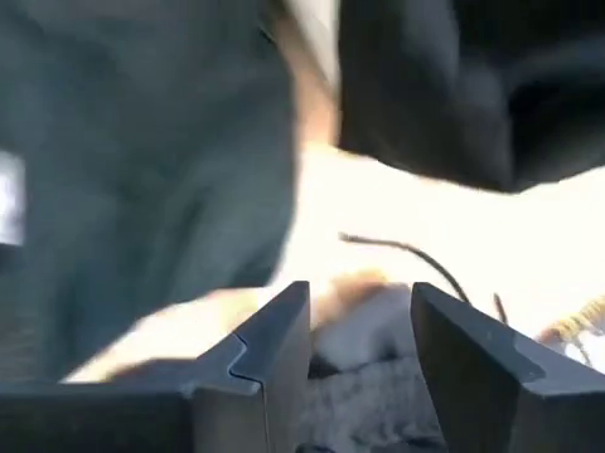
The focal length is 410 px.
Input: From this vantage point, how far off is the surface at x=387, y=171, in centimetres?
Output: approx. 30.2 cm
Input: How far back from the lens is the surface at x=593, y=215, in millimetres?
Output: approx. 329 mm
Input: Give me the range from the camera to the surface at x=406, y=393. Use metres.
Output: approx. 0.276 m
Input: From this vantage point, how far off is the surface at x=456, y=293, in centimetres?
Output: approx. 32.7 cm
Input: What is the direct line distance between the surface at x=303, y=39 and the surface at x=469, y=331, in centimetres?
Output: approx. 25.7 cm
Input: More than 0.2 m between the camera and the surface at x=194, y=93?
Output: yep
